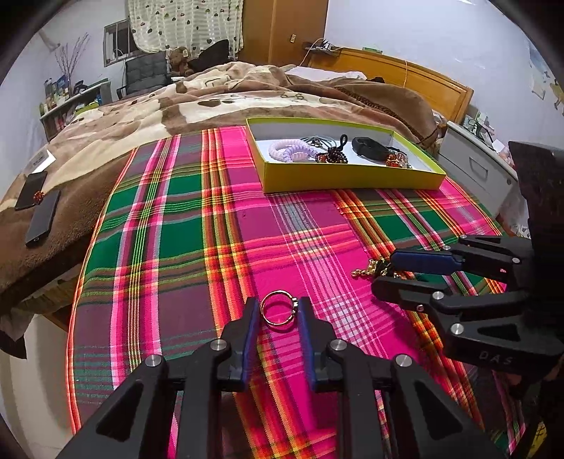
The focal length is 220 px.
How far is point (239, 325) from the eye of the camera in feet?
0.312

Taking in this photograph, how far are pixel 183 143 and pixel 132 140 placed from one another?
0.297 metres

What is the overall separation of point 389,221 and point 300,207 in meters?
0.094

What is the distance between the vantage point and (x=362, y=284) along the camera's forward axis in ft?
0.496

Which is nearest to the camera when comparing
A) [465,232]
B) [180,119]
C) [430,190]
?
[465,232]

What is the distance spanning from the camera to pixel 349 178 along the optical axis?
0.216 m

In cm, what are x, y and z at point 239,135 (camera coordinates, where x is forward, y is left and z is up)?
(30.6, 6.3, 17.5)

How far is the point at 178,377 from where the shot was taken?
0.208 feet

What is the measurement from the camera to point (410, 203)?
0.231 meters

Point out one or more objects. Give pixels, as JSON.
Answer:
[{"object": "brown blanket", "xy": [106, 138]}, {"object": "gold ring", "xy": [279, 310]}]

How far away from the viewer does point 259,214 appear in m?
0.189

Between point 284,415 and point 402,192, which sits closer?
point 284,415

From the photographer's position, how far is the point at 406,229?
0.645ft

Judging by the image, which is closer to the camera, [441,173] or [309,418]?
[309,418]

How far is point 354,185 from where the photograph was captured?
0.745 feet

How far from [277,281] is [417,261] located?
0.109 meters

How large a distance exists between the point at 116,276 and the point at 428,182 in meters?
0.378

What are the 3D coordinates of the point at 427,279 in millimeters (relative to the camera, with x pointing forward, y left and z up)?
(157, -130, -29)
